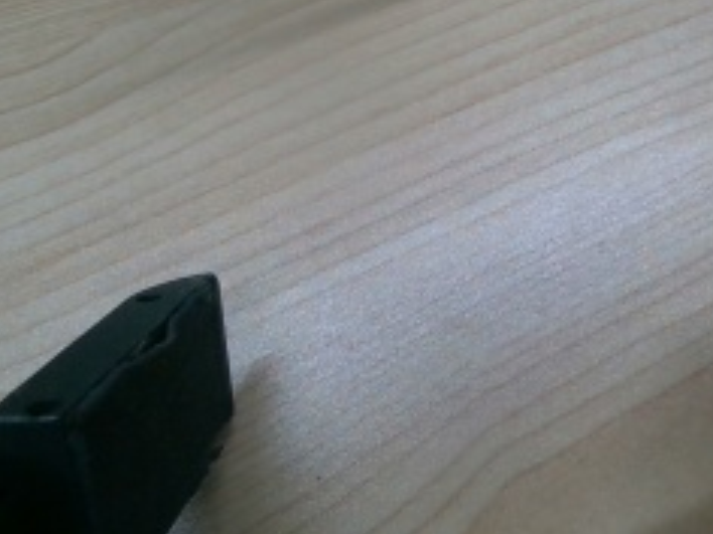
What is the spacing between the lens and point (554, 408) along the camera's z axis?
0.098 meters

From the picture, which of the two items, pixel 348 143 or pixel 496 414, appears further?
pixel 348 143

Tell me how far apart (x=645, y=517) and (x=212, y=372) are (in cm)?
6.3

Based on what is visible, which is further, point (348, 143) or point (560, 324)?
point (348, 143)

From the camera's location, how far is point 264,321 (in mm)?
110

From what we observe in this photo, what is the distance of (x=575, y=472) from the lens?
0.306 ft

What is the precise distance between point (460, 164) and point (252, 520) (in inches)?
2.76

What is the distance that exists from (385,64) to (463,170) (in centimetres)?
3.1

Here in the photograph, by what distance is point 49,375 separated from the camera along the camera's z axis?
0.069m

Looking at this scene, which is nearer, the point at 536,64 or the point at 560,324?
the point at 560,324

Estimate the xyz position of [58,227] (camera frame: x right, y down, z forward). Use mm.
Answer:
(-52, -7, 124)

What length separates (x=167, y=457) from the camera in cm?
7.7

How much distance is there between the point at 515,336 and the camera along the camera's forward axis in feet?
0.343

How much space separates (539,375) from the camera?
0.331ft

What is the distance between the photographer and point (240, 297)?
113mm

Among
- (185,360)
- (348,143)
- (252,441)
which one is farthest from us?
(348,143)

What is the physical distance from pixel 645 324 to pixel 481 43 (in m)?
0.069

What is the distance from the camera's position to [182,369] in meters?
0.079

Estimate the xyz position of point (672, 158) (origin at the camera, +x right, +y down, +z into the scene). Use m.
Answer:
(0.060, -0.021, 0.118)

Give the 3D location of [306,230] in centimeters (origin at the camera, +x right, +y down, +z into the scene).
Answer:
(-0.8, -0.6, 11.8)

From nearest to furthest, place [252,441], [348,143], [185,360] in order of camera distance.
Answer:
[185,360] < [252,441] < [348,143]

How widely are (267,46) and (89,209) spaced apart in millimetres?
49

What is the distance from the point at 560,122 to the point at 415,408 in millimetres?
63
